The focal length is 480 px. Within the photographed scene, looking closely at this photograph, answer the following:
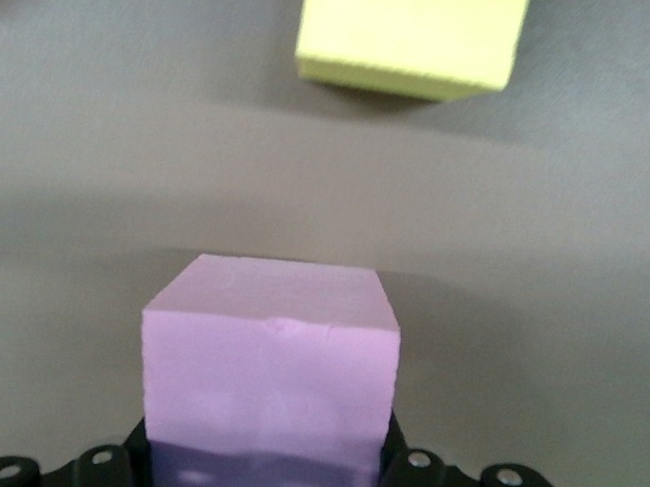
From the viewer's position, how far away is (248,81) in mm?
185

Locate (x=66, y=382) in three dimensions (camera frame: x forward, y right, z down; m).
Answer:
(0.215, -0.121, 0.065)

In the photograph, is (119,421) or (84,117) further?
(119,421)

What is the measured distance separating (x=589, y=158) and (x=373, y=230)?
91mm

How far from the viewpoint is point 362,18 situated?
0.128 m

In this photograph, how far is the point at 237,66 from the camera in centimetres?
18.4

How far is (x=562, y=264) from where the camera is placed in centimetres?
20.6

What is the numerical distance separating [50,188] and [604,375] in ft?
0.844

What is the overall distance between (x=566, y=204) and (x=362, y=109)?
0.093m

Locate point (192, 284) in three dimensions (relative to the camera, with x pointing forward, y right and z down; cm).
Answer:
(13.7, -3.9, 1.2)

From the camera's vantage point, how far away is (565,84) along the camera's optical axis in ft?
0.616

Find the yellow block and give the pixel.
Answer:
[417,18]

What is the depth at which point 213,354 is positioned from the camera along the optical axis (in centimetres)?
11.2

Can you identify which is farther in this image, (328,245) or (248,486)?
(328,245)

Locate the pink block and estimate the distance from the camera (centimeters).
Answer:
(270, 353), 11.2 centimeters

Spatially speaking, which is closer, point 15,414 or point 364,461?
point 364,461

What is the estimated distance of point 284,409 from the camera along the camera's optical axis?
11.6cm

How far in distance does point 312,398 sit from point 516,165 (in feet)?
0.436

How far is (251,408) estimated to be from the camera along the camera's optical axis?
0.116m
